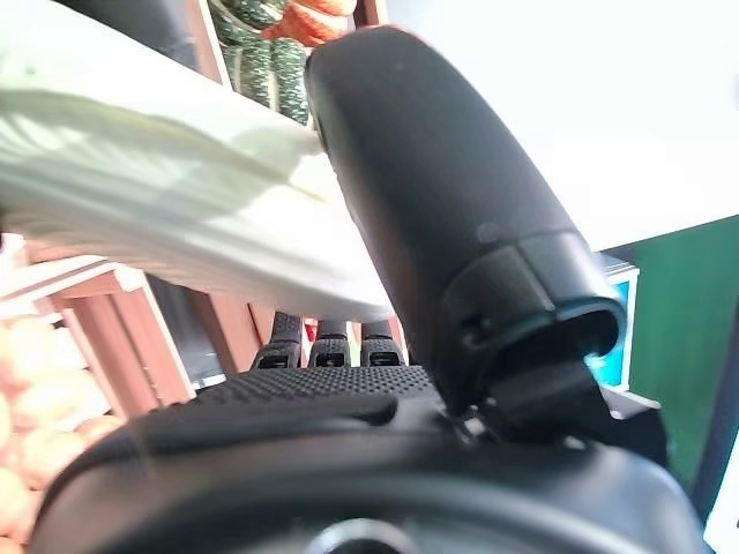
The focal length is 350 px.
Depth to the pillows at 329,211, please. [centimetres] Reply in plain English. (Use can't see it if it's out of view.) can't see it
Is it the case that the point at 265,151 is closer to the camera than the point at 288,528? no
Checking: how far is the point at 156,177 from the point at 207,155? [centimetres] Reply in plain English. roughly 1.5 cm
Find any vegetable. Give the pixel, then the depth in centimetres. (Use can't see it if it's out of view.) 139,195, 9.5 cm
